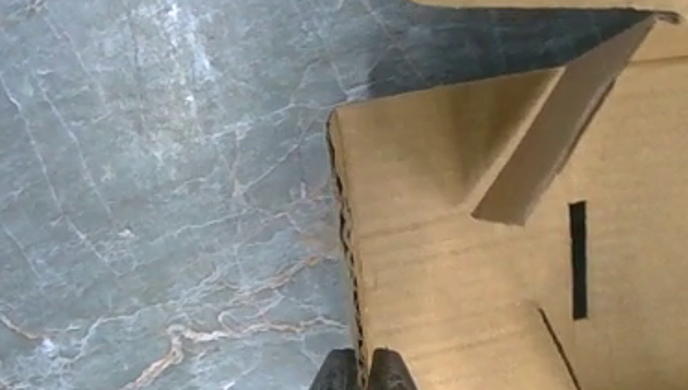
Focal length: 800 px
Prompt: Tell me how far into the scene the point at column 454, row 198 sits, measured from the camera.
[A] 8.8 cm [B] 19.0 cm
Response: [B] 19.0 cm

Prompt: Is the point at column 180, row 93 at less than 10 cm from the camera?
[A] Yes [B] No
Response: [B] No

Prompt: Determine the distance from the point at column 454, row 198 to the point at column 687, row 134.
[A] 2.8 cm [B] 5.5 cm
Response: [B] 5.5 cm

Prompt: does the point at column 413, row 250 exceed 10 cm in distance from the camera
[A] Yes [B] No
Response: [A] Yes

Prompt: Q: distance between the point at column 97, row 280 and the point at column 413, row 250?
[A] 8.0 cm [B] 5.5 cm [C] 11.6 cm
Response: [A] 8.0 cm

